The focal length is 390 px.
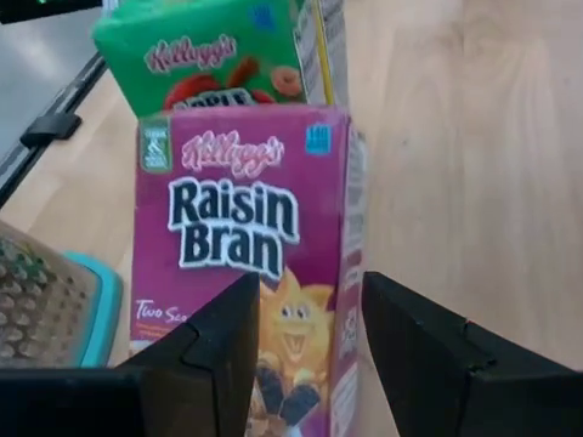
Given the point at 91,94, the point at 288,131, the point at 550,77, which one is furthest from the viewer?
the point at 91,94

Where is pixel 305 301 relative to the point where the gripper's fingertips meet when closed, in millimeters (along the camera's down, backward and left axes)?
(5, -3, 1)

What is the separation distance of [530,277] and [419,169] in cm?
7.8

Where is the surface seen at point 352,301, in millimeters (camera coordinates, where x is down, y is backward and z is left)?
(26, -126, -19)

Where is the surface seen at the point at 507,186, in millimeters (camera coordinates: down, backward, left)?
(-16, -202, -108)

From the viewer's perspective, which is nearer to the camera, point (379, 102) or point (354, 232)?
point (354, 232)

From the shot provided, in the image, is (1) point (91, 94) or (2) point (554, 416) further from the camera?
(1) point (91, 94)

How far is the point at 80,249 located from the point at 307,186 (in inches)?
7.76

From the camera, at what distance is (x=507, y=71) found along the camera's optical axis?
0.250 meters

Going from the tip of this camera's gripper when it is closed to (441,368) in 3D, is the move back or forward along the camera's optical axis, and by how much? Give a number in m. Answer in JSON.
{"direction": "back", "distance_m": 0.043}

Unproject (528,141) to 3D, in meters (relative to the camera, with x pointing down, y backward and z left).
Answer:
(-0.041, -0.215, -0.126)

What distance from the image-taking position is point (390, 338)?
87 millimetres

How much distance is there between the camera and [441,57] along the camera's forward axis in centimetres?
27.4

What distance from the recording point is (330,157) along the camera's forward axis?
0.351 feet

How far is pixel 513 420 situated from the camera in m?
0.051

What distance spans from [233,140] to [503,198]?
0.478 feet

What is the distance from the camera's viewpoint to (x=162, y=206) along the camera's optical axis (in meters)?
0.130

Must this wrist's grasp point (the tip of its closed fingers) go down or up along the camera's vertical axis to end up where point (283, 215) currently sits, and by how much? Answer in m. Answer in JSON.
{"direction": "up", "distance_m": 0.020}

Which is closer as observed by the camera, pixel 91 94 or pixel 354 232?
pixel 354 232

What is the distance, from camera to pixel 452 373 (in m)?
0.064

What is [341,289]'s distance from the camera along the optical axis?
4.48 inches

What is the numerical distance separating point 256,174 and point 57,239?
0.205 meters

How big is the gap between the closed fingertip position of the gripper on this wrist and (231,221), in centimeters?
3.2

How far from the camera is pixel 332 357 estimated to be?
11.3 cm

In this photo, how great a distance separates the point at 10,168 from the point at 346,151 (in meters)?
0.337

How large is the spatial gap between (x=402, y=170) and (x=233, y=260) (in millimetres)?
136

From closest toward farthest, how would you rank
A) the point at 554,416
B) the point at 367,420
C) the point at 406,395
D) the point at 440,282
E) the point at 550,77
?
the point at 554,416 → the point at 406,395 → the point at 367,420 → the point at 440,282 → the point at 550,77
